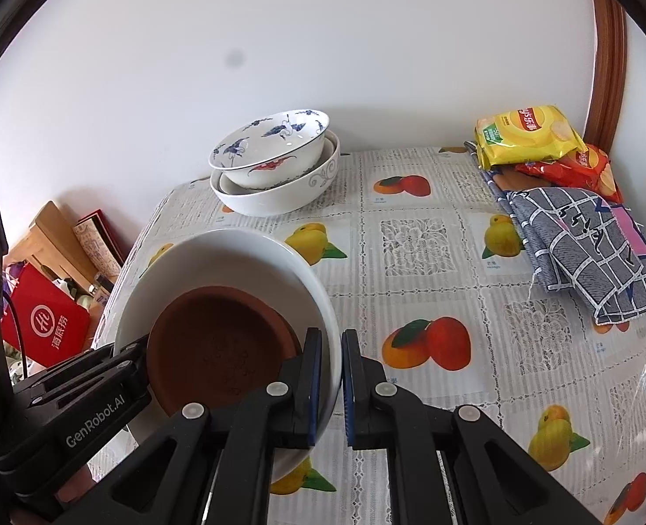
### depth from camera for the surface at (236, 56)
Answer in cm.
34.2 centimetres

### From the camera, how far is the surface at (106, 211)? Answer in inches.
23.2 inches

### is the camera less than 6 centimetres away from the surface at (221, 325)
No

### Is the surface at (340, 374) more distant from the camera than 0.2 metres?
No

